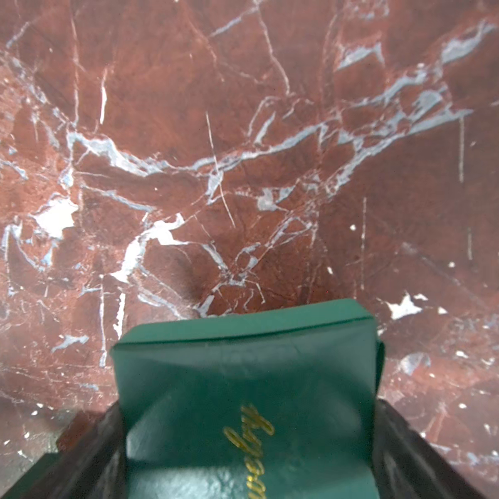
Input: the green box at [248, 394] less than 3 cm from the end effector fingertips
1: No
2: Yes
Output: 2
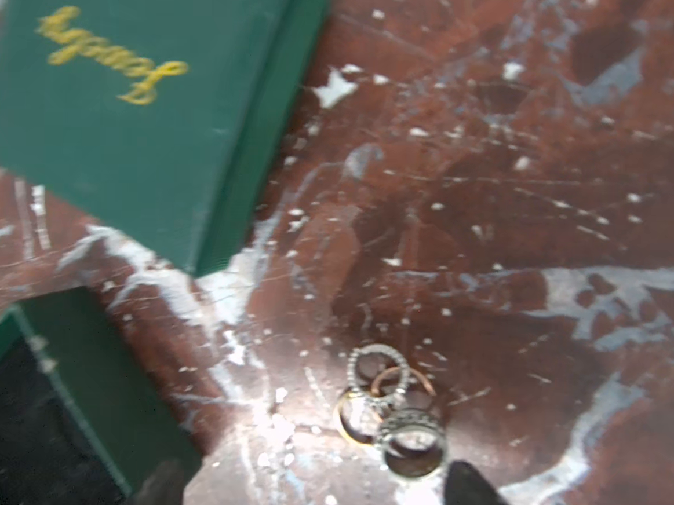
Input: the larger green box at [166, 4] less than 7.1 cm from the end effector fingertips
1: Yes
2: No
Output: 2
